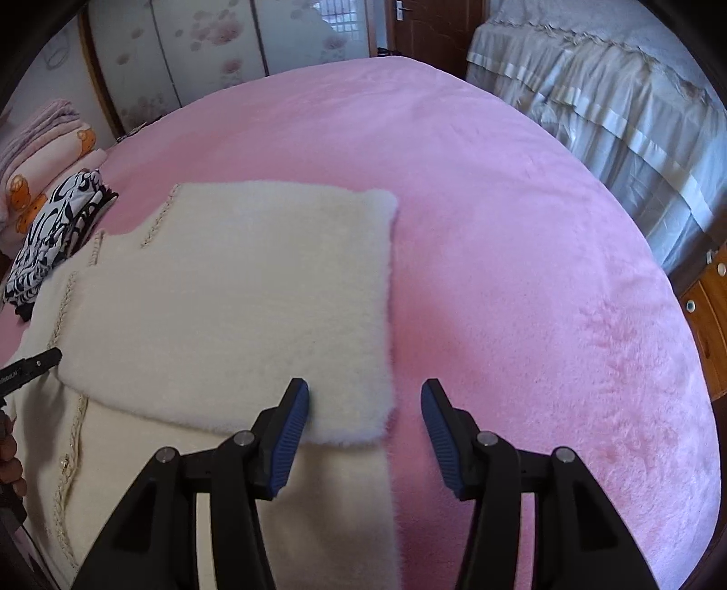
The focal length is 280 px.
(1) What is the distance between point (347, 464) and the garment at (236, 290), measured point to point?
Solution: 5.1 inches.
(2) How far is point (129, 320) located from point (255, 292)?
Solution: 5.0 inches.
(3) The garment at (236, 290): more than 14 inches from the lens or not? Reply YES or NO.
Solution: NO.
(4) Camera-to-point (440, 437) range?
Solution: 3.5 inches.
(5) Estimate how far from the lens point (529, 214) is.
Solution: 7.8 inches.
(6) Let me know how far beyond point (255, 292) point (281, 226) sits along the viewing direction.
Solution: 1.2 inches.
(7) farther from camera: point (129, 320) or point (347, 464)?
Solution: Point (129, 320).
(8) How far away from the viewer does point (431, 419) sit?
Solution: 4.0 inches.
